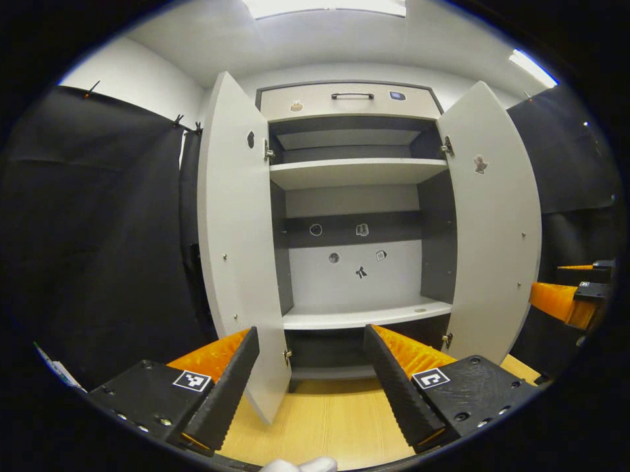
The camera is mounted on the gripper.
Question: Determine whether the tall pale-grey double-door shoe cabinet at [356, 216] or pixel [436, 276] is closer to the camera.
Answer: Pixel [436, 276].

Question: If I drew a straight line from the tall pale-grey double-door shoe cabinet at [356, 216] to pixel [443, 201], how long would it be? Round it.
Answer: 28cm.

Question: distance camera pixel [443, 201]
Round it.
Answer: 44cm.

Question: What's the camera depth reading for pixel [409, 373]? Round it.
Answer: 7cm.

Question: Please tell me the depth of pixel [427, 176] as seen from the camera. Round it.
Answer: 50cm.

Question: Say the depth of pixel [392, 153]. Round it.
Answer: 62cm.

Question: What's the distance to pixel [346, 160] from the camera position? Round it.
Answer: 40cm.

